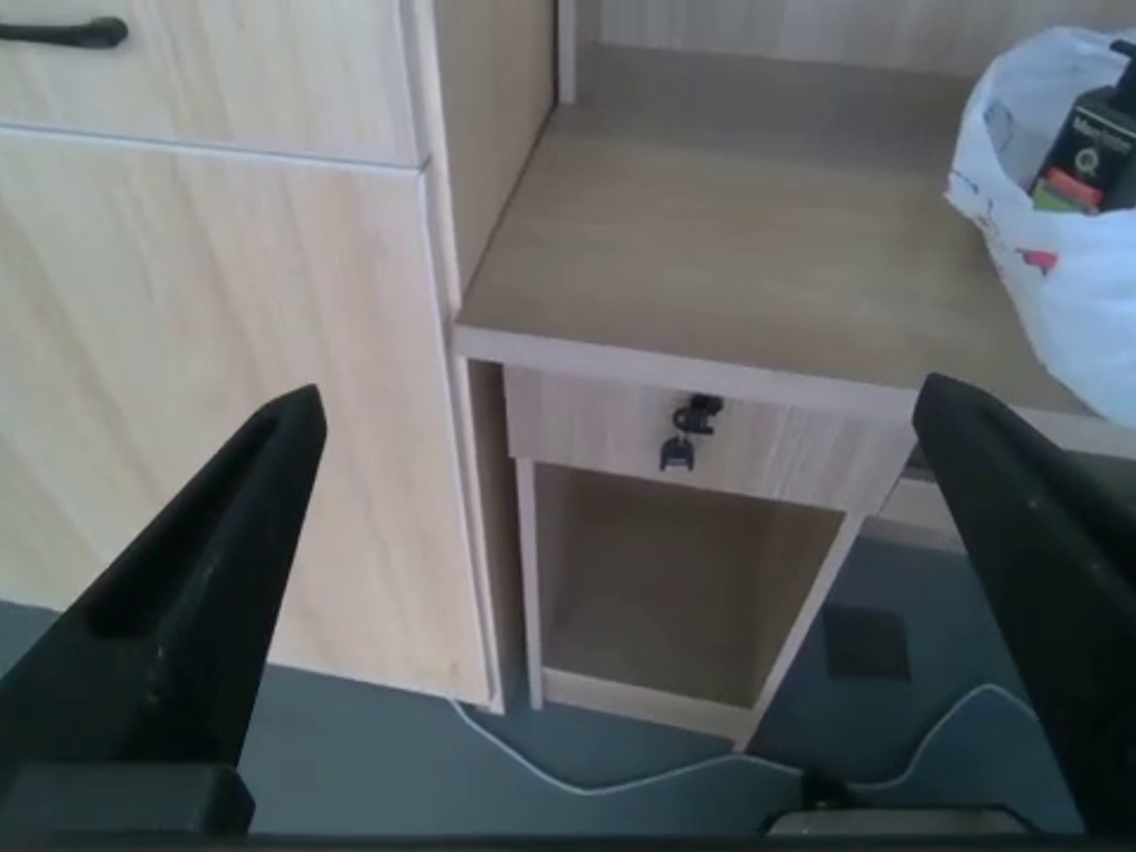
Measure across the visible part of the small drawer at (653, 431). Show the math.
True size ≈ 28.7 cm
Endpoints: (508, 408), (901, 472)
Size in the image = √((901 − 508)² + (472 − 408)²) = 398 px
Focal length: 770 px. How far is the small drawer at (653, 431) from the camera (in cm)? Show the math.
Distance = focal length × true size / size in the image = 770 × 28.7 / 398 = 55.5 cm
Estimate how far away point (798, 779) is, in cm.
100.0
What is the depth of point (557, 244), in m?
0.57
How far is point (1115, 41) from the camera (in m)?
0.51
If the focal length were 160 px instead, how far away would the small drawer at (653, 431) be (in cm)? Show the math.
Distance = focal length × true size / size in the image = 160 × 28.7 / 398 = 11.5 cm
